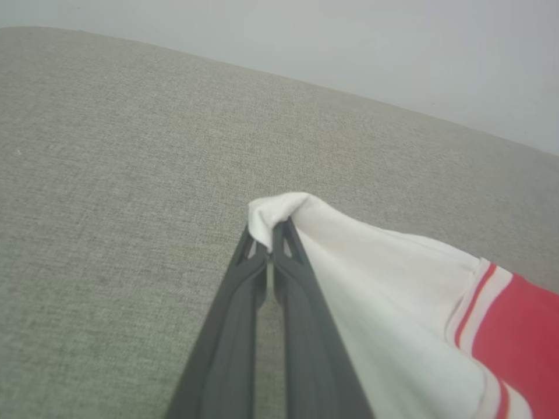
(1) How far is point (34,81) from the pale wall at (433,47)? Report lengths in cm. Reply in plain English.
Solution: Looks like 57.2 centimeters.
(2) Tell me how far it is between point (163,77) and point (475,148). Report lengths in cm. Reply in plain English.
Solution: Around 35.8 centimeters, point to point.
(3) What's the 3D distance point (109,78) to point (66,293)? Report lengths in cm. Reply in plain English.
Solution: Straight line: 21.1 centimeters.
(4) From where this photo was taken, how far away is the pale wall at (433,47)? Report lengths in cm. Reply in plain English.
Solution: About 48.6 centimeters from the camera.
